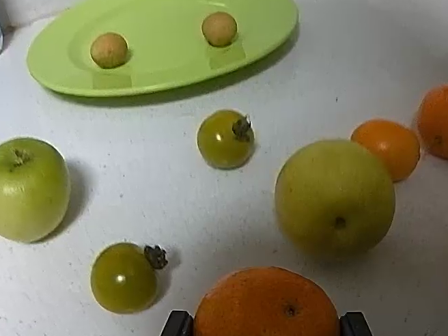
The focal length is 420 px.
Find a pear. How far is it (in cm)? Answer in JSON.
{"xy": [333, 200], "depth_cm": 15.2}
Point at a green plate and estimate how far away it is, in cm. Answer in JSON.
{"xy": [257, 5], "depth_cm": 32.5}
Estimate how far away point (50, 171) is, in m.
0.171
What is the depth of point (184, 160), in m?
0.224
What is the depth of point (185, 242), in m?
0.189
